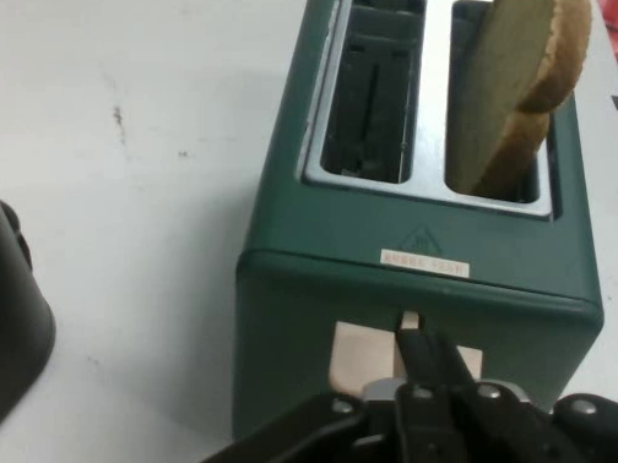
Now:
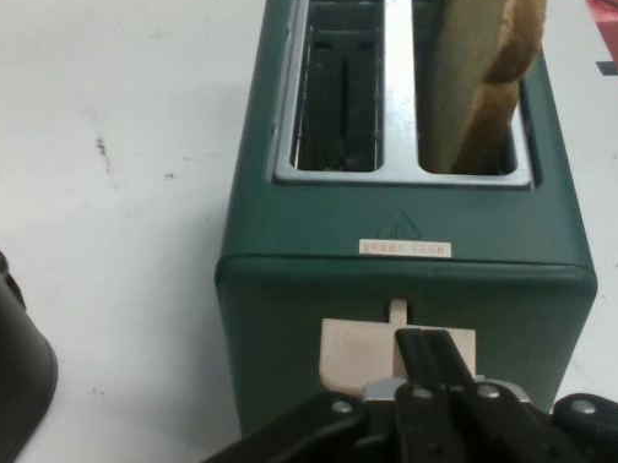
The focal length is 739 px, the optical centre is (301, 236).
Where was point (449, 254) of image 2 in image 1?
[467, 274]
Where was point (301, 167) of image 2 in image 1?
[328, 168]
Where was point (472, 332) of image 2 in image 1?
[480, 352]
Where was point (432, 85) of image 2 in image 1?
[460, 102]
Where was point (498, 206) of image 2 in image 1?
[518, 233]
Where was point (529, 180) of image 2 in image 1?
[549, 212]
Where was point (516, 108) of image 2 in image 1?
[544, 139]
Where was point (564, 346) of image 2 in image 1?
[562, 375]
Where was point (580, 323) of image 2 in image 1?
[582, 356]
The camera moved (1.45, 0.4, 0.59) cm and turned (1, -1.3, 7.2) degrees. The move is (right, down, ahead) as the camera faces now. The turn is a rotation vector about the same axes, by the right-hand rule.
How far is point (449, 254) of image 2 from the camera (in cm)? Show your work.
Same point in image 1: (467, 274)
Lens distortion: small
With the camera's turn undone = (467, 274) rotated by (-1, 1.3, -7.2) degrees = (489, 265)
Shift in x = 489 − 449 = 40 px
Pixels from centre = 489 − 301 = 188 px
Depth = (focal length × move right − pixels from centre × move ahead) ÷ shift = (739 × 1.45 − 188 × 0.59) ÷ 40 = (1071.55 − 110.92) ÷ 40 = 960.63 ÷ 40 = 24.0 cm
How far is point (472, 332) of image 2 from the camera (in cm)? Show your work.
Same point in image 1: (480, 352)
Lens distortion: small
With the camera's turn undone = (480, 352) rotated by (-1, 1.3, -7.2) degrees = (512, 341)
Shift in x = 512 − 472 = 40 px
Pixels from centre = 512 − 301 = 211 px
Depth = (focal length × move right − pixels from centre × move ahead) ÷ shift = (739 × 1.45 − 211 × 0.59) ÷ 40 = (1071.55 − 124.49) ÷ 40 = 947.06 ÷ 40 = 23.7 cm
